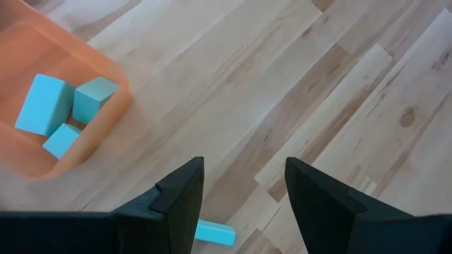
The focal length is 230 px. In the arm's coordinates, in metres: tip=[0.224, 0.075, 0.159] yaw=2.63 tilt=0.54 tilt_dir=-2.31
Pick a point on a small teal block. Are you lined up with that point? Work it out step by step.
Small teal block: pixel (94, 92)
Going straight down, the gripper lands at: (216, 170)
Gap right in the image ≈ -0.138 m
Gap up in the image ≈ 0.085 m
Image right, in the arm's axes = (cos(yaw), sin(yaw)) = (cos(2.63), sin(2.63)) = (-0.872, 0.490)
Image up, in the arm's axes = (-sin(yaw), cos(yaw)) = (-0.490, -0.872)
Move = gap right · image right + gap up · image up = -0.138 · (-0.872, 0.490) + 0.085 · (-0.490, -0.872) = (0.079, -0.142) m
New position = tip + move = (0.224, 0.075) + (0.079, -0.142) = (0.303, -0.067) m
Distance to move = √(0.079² + (-0.142)²) = 0.162 m
Lined up (within 0.02 m)? 0.162 ≥ 0.02, so no
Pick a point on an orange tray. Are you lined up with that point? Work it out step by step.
Orange tray: pixel (41, 49)
Going straight down, the gripper lands at: (216, 170)
Gap right in the image ≈ -0.215 m
Gap up in the image ≈ 0.143 m
Image right, in the arm's axes = (cos(yaw), sin(yaw)) = (cos(2.63), sin(2.63)) = (-0.872, 0.490)
Image up, in the arm's axes = (-sin(yaw), cos(yaw)) = (-0.490, -0.872)
Move = gap right · image right + gap up · image up = -0.215 · (-0.872, 0.490) + 0.143 · (-0.490, -0.872) = (0.117, -0.230) m
New position = tip + move = (0.224, 0.075) + (0.117, -0.230) = (0.341, -0.155) m
Distance to move = √(0.117² + (-0.230)²) = 0.258 m
Lined up (within 0.02 m)? 0.258 ≥ 0.02, so no
